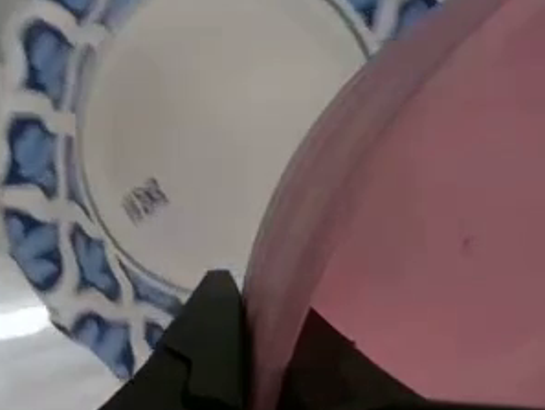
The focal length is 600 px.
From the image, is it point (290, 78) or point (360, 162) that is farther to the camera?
point (290, 78)

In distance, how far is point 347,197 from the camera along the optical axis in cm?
7.8

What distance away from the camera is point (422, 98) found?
0.250ft

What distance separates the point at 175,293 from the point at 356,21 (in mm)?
137

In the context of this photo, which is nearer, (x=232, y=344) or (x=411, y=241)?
(x=232, y=344)

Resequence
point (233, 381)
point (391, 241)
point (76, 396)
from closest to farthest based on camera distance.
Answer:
1. point (233, 381)
2. point (391, 241)
3. point (76, 396)

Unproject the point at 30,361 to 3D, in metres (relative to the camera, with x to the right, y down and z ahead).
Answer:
(-0.098, 0.064, 0.229)

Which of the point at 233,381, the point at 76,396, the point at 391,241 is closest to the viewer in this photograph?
the point at 233,381

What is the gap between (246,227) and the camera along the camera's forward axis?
0.893 feet

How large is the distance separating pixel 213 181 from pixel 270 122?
1.47 inches

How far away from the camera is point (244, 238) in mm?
272

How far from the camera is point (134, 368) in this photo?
0.681 ft

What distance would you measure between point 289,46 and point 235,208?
7.4 centimetres

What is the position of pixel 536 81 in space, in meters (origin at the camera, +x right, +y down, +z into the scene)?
(0.049, -0.023, 0.121)

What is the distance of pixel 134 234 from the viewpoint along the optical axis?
244 millimetres

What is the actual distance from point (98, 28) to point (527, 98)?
14.8 cm

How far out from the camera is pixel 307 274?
77mm

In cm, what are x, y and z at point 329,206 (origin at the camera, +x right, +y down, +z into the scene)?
(0.7, 0.0, 7.9)

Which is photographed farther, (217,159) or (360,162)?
(217,159)

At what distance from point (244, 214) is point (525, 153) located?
6.12 inches

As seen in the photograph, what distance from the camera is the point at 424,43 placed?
0.087 metres

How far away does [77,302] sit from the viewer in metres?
0.197

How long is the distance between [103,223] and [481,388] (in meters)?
0.149
